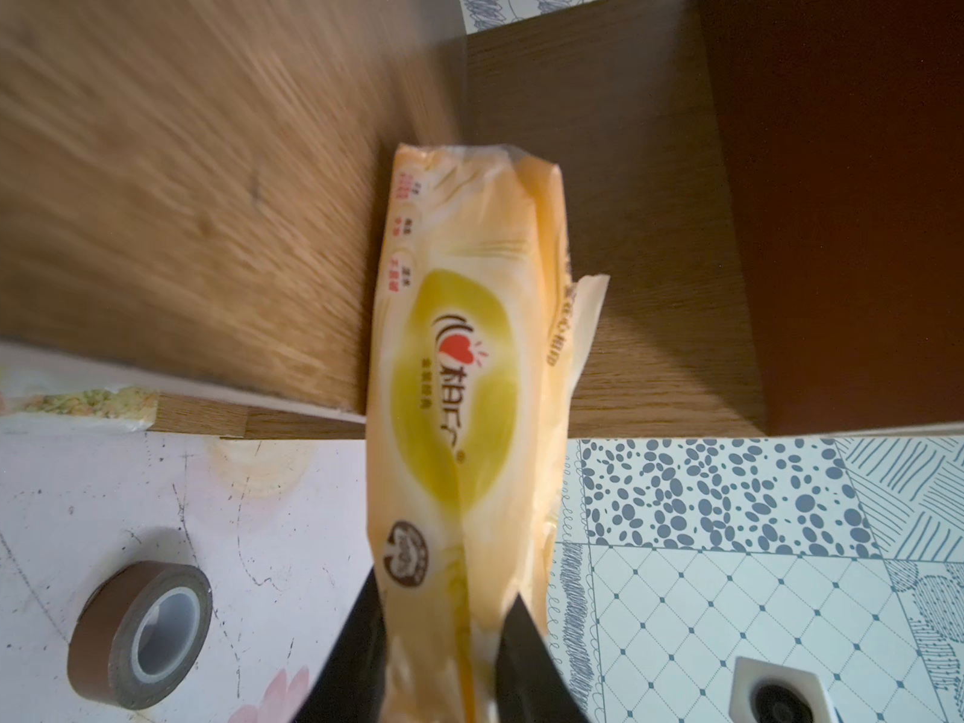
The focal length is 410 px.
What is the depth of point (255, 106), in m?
0.063
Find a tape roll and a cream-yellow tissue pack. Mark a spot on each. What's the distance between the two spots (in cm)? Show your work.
Tape roll: pixel (141, 628), depth ≈ 18.9 cm
Cream-yellow tissue pack: pixel (482, 312), depth ≈ 8.0 cm
Gap in the image plane ≈ 19.5 cm
Depth gap = 18.9 - 8.0 = 10.9 cm
Total distance = √(gap in the image plane² + depth gap²) = √(19.5² + 10.9²) = 22.3 cm
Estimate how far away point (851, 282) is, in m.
0.138
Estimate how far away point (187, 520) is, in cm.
24.6
